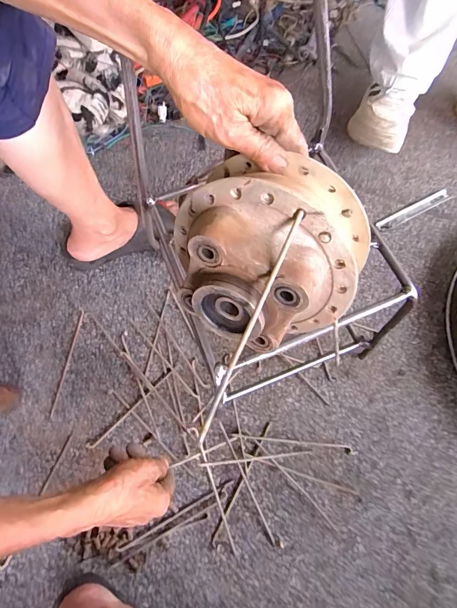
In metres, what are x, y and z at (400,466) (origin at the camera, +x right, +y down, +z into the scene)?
(0.240, 0.226, 0.564)

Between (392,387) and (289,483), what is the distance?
21.6cm

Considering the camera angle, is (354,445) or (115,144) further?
(115,144)

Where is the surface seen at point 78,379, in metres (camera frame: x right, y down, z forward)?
(-0.235, 0.113, 0.567)

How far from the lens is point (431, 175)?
74.4 centimetres

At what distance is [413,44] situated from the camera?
0.623 metres

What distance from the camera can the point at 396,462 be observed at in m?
0.565

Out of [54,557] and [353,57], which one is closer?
[54,557]

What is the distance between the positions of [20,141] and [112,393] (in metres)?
0.372

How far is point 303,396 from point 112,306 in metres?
0.336

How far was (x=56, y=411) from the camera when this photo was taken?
550 mm

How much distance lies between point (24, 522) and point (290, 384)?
39.1cm

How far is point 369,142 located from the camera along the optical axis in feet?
2.202

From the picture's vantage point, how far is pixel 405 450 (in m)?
0.572

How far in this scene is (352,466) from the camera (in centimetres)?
55.8

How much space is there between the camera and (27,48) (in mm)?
283

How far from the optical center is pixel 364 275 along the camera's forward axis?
660 millimetres

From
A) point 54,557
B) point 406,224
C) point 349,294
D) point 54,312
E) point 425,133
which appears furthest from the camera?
point 425,133

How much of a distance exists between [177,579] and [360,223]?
49.0cm

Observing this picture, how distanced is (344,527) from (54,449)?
0.414 m

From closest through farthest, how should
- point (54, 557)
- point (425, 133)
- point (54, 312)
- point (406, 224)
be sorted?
point (54, 557)
point (54, 312)
point (406, 224)
point (425, 133)

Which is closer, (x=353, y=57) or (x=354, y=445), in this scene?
(x=354, y=445)

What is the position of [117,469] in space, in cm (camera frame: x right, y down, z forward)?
(-11.1, 15.9, 37.0)
